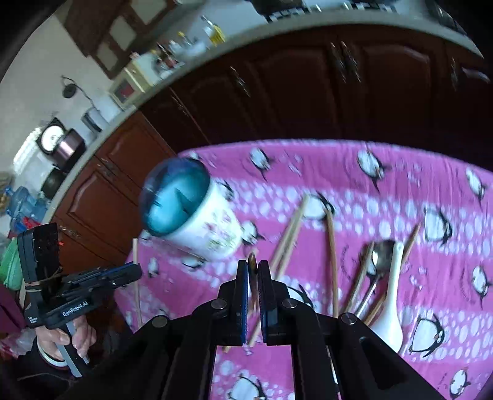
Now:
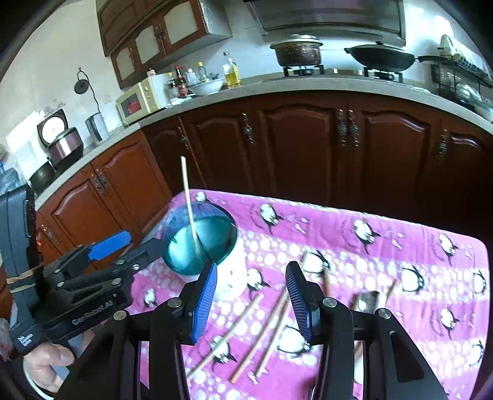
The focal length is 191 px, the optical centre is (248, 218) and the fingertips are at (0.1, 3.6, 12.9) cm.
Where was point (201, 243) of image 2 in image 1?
[183, 201]
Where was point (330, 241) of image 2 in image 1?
[331, 180]
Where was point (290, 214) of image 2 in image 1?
[282, 155]
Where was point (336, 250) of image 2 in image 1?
[340, 190]
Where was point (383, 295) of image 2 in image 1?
[400, 245]
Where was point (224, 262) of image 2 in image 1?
[199, 216]
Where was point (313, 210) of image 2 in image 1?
[307, 146]
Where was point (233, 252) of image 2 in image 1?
[205, 203]
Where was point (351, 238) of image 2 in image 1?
[356, 174]
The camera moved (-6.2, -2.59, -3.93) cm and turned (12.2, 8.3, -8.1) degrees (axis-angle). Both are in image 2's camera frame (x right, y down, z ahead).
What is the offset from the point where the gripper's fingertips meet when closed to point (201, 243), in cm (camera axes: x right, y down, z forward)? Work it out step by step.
In image 1: (183, 201)
Lens distortion: small
With the camera's turn undone = (183, 201) rotated by (-12.2, -8.3, 8.1) degrees = (151, 230)
Disparity in x = 151 − 201 = -50 px
Pixels from centre = 151 − 248 = -97 px
Depth = (focal length × move right − pixels from centre × move ahead) ÷ disparity = (191 × (-6.2) − (-97) × (-3.93)) ÷ (-50) = (-1184.2 − 381.21) ÷ (-50) = -1565.41 ÷ (-50) = 31.3 cm
Right of the camera ≈ -7.8 cm
Down from the camera ≈ 4.2 cm
Offset = (right, down, depth) − fingertips = (-7.8, 4.2, 31.3) − (0.1, 3.6, 12.9) = (-7.9, 0.6, 18.4) cm
Between the fingers? no
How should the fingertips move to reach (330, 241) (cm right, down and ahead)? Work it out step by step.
In image 1: (331, 180)
Lens distortion: small
With the camera's turn undone = (331, 180) rotated by (-12.2, -8.3, 8.1) degrees = (300, 231)
Disparity in x = 300 − 330 = -30 px
Pixels from centre = 300 − 248 = 52 px
Depth = (focal length × move right − pixels from centre × move ahead) ÷ disparity = (191 × (-6.2) − 52 × (-3.93)) ÷ (-30) = (-1184.2 − (-204.36)) ÷ (-30) = -979.84 ÷ (-30) = 32.7 cm
Right of the camera ≈ 15.1 cm
Down from the camera ≈ 4.2 cm
Offset = (right, down, depth) − fingertips = (15.1, 4.2, 32.7) − (0.1, 3.6, 12.9) = (15.0, 0.6, 19.8) cm
Between the fingers? no
